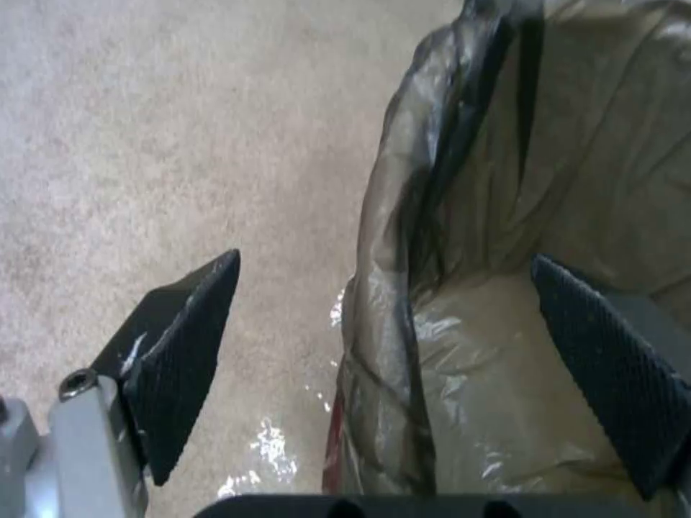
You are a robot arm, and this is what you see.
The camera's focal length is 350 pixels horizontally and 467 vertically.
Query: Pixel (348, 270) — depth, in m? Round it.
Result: Estimated at 0.38 m.
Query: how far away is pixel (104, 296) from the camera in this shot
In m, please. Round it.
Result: Looks like 0.32 m.
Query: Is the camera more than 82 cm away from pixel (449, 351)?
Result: no
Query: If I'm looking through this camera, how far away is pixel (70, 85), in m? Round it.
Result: It's about 0.40 m away.
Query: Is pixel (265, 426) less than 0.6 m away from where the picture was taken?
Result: yes
